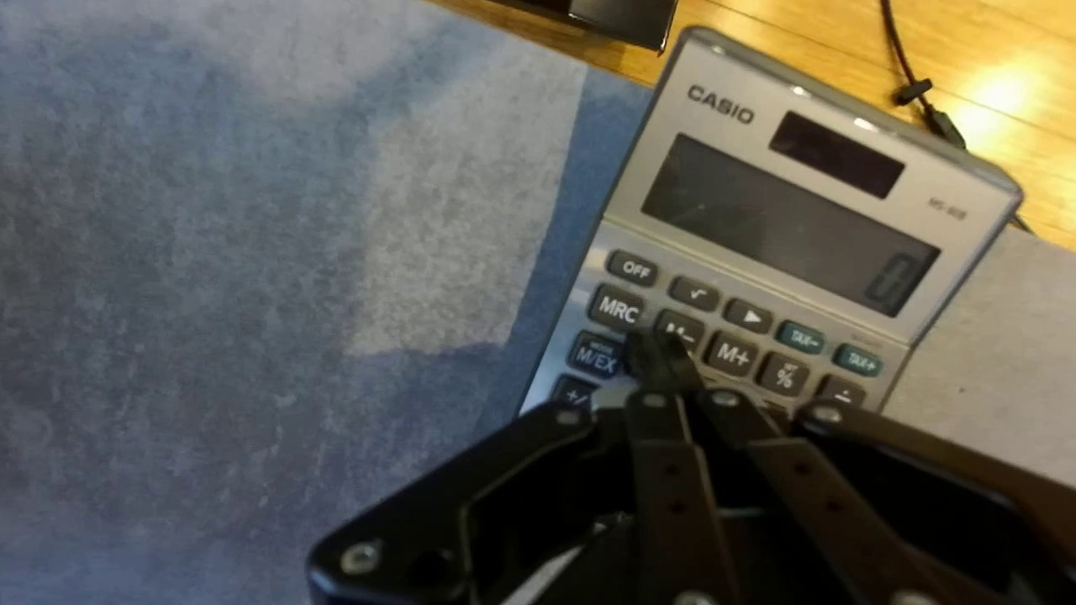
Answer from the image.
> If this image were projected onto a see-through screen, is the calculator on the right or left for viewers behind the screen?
left
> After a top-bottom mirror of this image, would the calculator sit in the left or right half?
right
